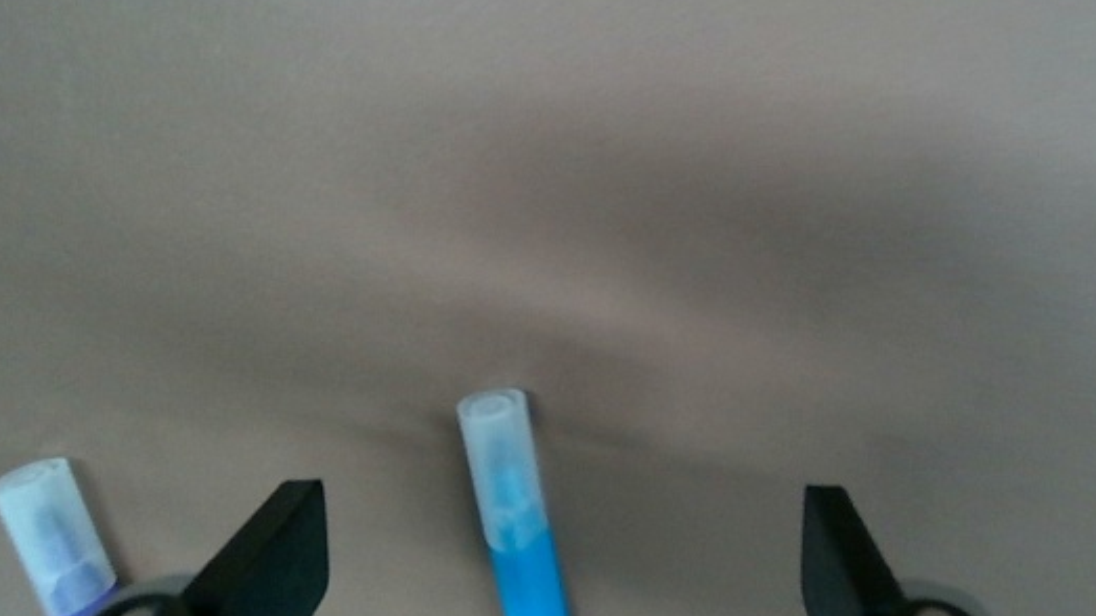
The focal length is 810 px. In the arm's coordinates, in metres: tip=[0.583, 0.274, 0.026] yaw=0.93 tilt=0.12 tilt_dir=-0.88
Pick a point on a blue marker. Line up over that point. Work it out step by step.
Blue marker: pixel (493, 418)
Spot straight below the gripper: (584, 431)
Offset right in the picture ≈ -0.021 m
Offset up in the picture ≈ 0.007 m
Picture right, in the arm's axes = (cos(yaw), sin(yaw)) = (cos(0.93), sin(0.93)) = (0.598, 0.802)
Picture up, in the arm's axes = (-sin(yaw), cos(yaw)) = (-0.802, 0.598)
Move = offset right × picture right + offset up × picture up = -0.021 × (0.598, 0.802) + 0.007 × (-0.802, 0.598) = (-0.018, -0.013) m
Target = tip + move = (0.583, 0.274) + (-0.018, -0.013) = (0.565, 0.261) m
Length of the move = √((-0.018)² + (-0.013)²) = 0.022 m
Lined up before moving (within 0.02 m)? 0.022 ≥ 0.02, so no
